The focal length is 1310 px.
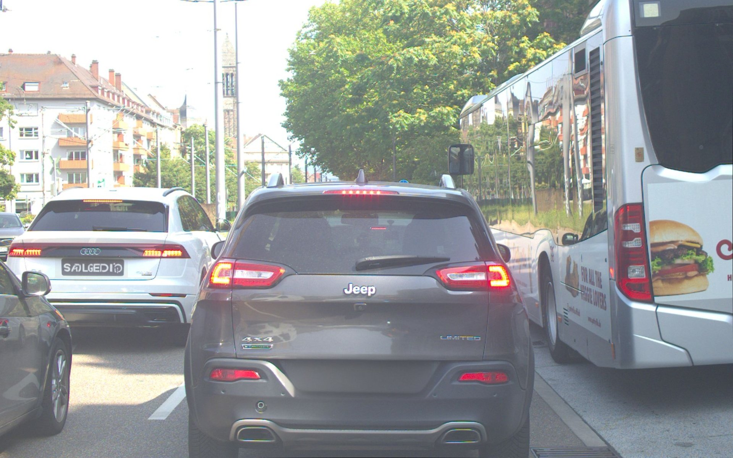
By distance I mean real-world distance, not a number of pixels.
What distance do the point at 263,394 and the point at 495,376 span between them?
44.4 inches

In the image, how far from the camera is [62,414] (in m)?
8.37

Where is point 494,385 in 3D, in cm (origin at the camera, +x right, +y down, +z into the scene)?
(64, 78, 638)

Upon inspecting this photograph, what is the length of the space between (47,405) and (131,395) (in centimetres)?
240

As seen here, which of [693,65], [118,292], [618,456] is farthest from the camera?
[118,292]

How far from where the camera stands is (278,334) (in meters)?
6.35

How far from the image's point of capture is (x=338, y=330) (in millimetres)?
6339

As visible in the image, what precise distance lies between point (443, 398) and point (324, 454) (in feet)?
2.34

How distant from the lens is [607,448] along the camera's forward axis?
8363 millimetres

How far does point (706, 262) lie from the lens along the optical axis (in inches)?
345

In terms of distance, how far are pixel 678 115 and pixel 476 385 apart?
326cm

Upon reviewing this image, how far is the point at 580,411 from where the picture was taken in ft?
32.0

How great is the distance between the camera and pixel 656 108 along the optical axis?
8.76m

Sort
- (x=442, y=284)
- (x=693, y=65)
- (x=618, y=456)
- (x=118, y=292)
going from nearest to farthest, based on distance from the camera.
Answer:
(x=442, y=284) < (x=618, y=456) < (x=693, y=65) < (x=118, y=292)

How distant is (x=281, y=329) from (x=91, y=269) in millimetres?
6637

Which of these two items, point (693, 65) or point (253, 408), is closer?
point (253, 408)

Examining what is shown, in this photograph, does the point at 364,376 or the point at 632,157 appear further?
the point at 632,157

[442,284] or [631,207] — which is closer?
[442,284]

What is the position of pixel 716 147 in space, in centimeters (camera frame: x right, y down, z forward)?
(235, -51, 873)

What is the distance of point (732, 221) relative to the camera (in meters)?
8.72

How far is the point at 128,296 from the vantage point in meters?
12.7

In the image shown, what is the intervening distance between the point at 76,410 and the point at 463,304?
349 centimetres

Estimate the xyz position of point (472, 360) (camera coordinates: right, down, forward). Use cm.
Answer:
(53, 66, 634)
